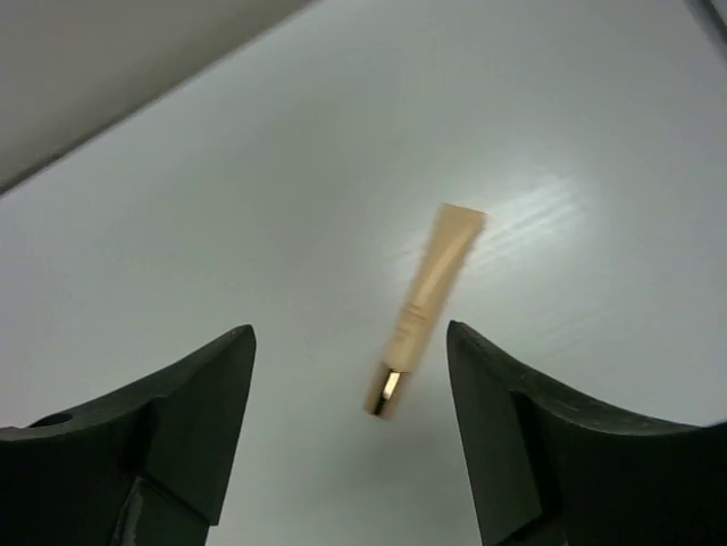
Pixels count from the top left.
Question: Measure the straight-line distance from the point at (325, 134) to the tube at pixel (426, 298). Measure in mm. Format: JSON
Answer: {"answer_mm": 123}

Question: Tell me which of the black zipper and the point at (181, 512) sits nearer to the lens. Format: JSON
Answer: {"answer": null}

